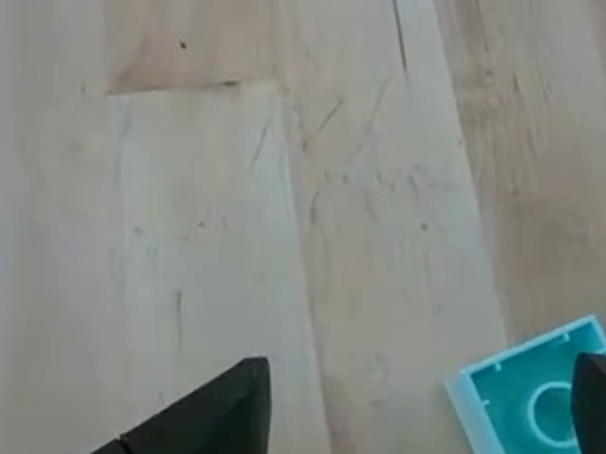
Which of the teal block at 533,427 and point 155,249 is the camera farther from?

point 155,249

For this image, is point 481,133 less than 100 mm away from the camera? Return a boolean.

false

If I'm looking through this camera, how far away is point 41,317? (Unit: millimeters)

about 155 mm

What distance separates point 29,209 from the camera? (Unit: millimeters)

about 164 mm

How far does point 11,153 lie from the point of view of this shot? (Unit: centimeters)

about 16.9 cm

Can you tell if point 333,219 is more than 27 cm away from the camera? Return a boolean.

false

